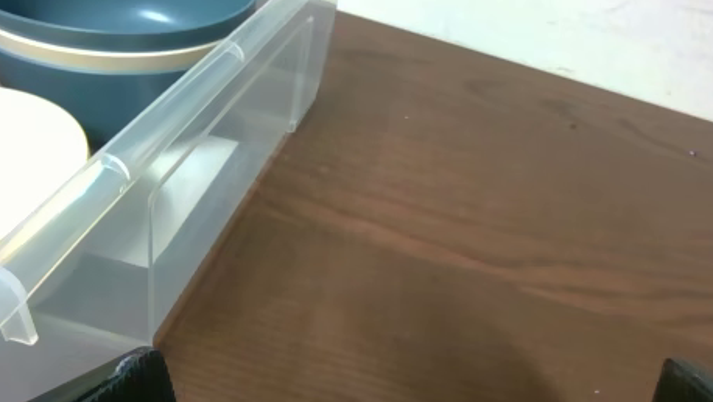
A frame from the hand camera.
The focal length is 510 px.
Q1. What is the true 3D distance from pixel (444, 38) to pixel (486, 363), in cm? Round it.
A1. That's roughly 42 cm.

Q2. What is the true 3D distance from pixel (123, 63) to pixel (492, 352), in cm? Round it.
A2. That's roughly 25 cm.

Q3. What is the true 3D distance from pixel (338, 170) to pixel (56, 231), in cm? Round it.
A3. That's roughly 25 cm.

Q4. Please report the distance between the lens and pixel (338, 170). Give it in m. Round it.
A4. Roughly 0.37 m from the viewpoint.

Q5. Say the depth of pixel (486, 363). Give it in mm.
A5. 266 mm from the camera.

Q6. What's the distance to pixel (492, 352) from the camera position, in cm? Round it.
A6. 27 cm.

